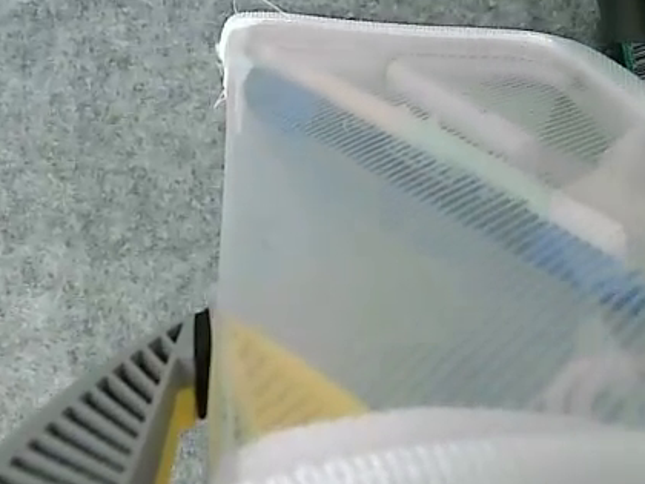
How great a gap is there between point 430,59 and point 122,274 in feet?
0.44

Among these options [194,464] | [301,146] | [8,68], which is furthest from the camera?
[194,464]

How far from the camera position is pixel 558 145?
20.3cm

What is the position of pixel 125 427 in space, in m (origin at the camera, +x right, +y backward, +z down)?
(-0.023, -0.080, 0.022)

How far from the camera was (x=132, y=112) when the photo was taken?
24.5 cm

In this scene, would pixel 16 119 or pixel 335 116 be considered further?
pixel 16 119

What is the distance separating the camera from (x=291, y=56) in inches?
8.12

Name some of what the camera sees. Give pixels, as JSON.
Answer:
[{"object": "pouch", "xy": [426, 249]}]

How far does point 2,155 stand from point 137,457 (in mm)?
199

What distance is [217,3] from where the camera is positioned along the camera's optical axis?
24.3cm

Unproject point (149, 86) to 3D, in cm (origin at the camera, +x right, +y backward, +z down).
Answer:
(-6.2, -24.4, -5.6)

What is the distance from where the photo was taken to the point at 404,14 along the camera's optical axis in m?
0.25

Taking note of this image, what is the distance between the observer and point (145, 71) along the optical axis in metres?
0.24

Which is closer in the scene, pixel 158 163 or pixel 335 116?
pixel 335 116

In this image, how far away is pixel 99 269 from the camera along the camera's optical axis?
252 millimetres

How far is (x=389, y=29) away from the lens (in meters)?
0.23

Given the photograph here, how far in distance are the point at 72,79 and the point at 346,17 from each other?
9.9cm

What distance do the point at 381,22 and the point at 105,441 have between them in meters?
0.20
